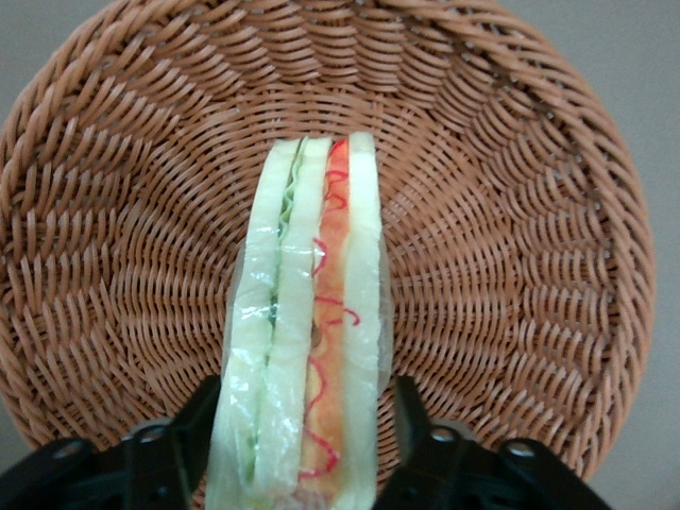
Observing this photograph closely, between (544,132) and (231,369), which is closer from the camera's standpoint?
(231,369)

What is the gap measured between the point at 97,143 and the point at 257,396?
14.1 centimetres

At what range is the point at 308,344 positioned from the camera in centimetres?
12.9

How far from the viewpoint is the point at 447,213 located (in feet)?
0.665

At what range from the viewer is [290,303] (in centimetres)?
13.5

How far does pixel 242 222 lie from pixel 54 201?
8.4 cm

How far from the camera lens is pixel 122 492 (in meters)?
0.094

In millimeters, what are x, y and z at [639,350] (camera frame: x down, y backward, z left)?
(37, -170, -123)

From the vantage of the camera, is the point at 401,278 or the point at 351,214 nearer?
the point at 351,214

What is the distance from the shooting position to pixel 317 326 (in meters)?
0.132

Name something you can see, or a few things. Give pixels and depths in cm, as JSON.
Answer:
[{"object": "sandwich", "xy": [309, 299], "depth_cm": 13.6}]

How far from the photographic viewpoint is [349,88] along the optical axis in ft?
0.640

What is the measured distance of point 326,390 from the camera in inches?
4.85

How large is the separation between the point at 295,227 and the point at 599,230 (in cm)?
12.3

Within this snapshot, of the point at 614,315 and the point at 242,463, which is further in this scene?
the point at 614,315

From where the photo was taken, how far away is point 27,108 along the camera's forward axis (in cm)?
16.3

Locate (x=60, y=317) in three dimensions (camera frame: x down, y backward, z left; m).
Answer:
(0.028, -0.202, 0.140)

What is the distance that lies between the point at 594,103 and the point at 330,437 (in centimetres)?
14.9
